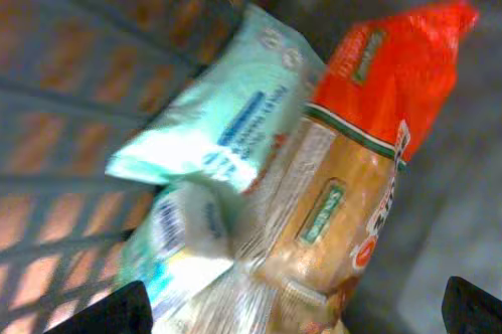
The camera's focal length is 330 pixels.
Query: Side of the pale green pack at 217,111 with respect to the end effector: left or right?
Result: left
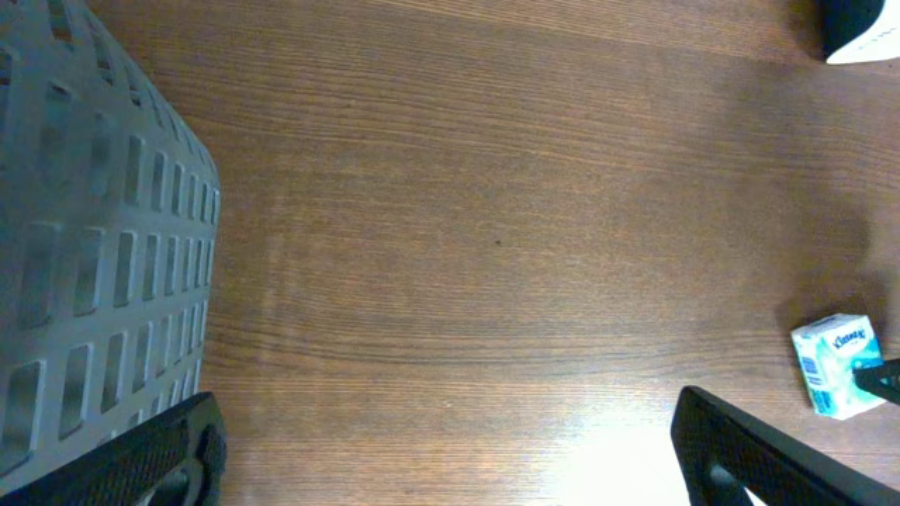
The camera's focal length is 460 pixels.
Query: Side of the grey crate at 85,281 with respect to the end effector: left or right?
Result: left
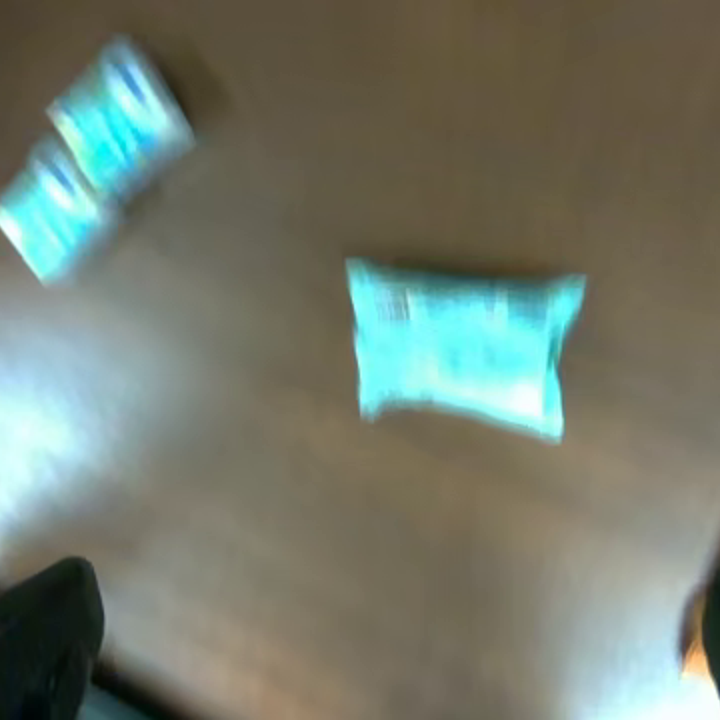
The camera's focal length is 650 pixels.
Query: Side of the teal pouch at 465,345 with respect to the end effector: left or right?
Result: right
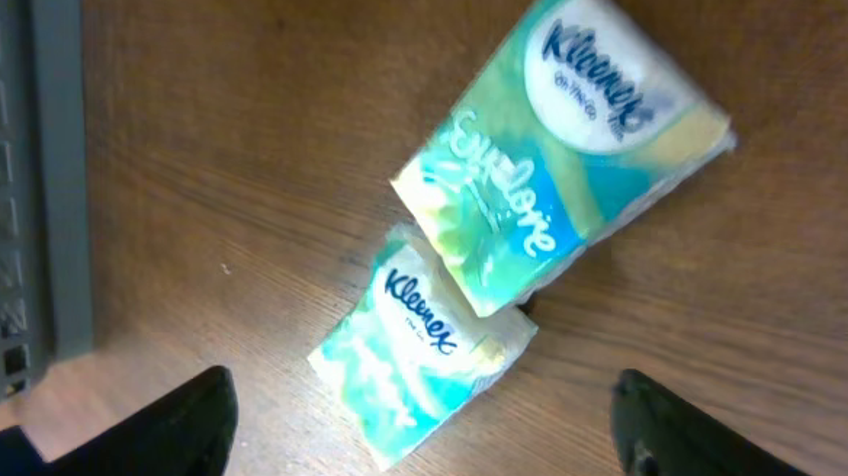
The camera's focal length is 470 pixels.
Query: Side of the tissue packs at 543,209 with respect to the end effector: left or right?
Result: right
